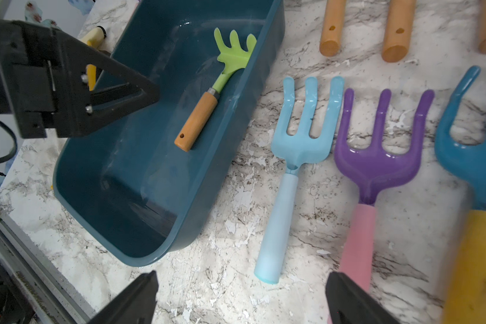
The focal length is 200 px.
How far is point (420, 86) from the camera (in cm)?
19.7
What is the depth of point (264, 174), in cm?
23.6
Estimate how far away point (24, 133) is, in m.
0.151
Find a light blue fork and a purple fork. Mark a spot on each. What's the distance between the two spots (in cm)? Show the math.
Light blue fork: pixel (282, 197), depth: about 20.1 cm
Purple fork: pixel (376, 164), depth: about 18.6 cm
Gap in the image plane: about 9.0 cm
Depth gap = 20.1 - 18.6 = 1.5 cm
Straight-line distance = sqrt(gap in the image plane^2 + depth gap^2) = sqrt(9.0^2 + 1.5^2) = 9.1 cm
